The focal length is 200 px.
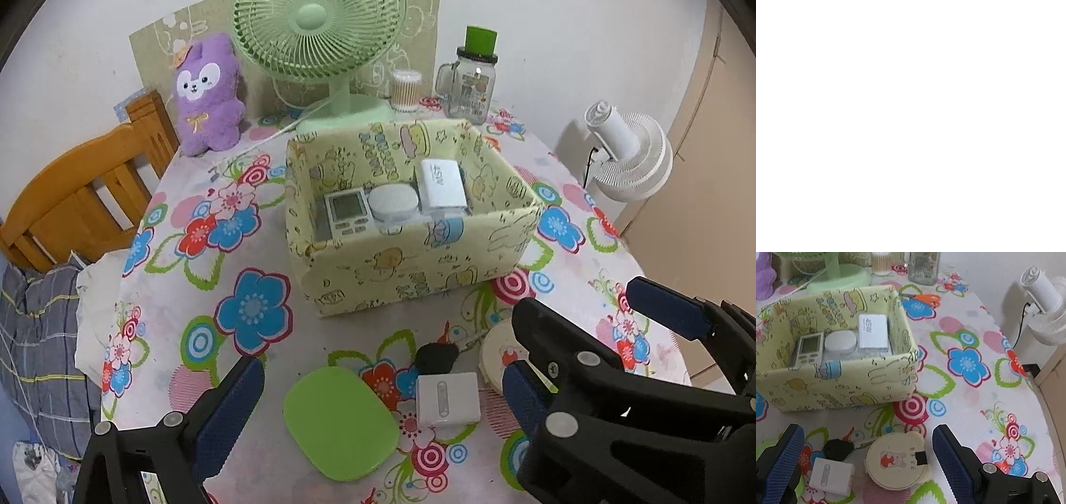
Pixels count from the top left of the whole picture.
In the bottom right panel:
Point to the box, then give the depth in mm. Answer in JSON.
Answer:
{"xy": [837, 386], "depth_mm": 213}

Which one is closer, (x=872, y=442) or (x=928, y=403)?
(x=872, y=442)

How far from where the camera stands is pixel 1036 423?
11.27 inches

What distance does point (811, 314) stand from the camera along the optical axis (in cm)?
28.4

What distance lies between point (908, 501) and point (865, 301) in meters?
0.292

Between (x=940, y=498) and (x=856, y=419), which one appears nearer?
(x=940, y=498)

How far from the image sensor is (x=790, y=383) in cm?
18.6

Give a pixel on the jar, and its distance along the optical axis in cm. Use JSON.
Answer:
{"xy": [923, 256], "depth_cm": 41.3}

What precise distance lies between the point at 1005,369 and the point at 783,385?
355mm

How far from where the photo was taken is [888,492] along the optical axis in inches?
8.34

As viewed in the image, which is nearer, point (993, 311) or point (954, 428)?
point (954, 428)

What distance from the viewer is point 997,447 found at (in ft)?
0.852

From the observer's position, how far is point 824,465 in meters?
0.197

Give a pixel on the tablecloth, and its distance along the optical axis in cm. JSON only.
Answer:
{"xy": [983, 334], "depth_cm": 39.2}

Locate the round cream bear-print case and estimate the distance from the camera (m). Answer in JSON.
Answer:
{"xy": [897, 462], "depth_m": 0.227}

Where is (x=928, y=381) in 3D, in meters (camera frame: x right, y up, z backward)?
(0.027, -0.006, -0.309)

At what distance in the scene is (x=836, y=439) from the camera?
0.236m

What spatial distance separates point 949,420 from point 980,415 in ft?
0.175

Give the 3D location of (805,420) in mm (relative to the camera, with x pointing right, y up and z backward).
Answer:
(-145, -61, -248)

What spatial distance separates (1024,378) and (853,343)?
0.318 metres

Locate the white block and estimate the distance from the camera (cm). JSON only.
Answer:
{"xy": [832, 477], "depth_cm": 19.1}

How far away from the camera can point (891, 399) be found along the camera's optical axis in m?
0.264
